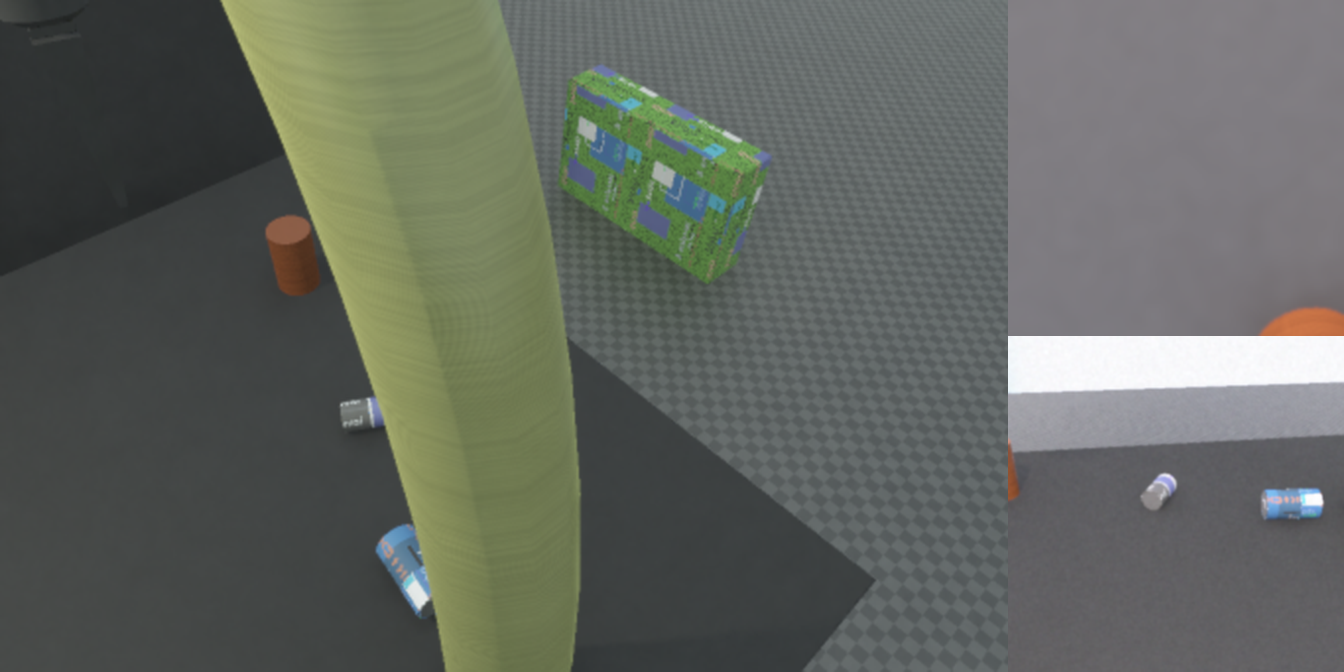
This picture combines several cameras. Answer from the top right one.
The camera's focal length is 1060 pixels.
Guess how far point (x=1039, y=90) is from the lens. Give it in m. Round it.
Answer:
Looks like 0.35 m.
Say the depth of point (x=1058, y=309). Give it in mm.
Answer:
That's 384 mm.
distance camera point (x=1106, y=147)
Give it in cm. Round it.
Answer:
Looks like 36 cm.
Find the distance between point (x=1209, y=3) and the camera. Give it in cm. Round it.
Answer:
Close to 34 cm.
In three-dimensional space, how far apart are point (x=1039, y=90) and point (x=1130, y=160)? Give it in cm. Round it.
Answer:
4 cm
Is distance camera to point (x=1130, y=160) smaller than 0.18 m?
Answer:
nope
